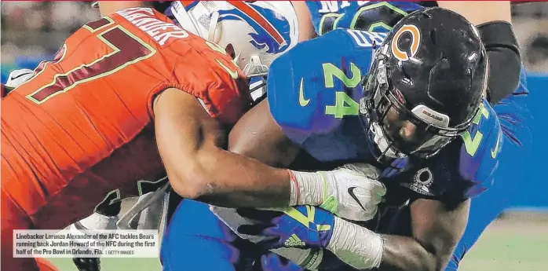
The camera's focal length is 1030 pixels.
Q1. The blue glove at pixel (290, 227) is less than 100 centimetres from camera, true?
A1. No.

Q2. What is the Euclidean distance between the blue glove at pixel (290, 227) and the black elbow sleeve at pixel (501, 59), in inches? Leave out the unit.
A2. 23.4

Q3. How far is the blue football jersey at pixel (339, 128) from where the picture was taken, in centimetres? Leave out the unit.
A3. 211.3

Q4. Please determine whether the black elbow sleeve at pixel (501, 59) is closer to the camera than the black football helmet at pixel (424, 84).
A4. No.

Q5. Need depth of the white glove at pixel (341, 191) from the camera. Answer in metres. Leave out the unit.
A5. 2.137

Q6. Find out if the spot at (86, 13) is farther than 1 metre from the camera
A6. Yes.

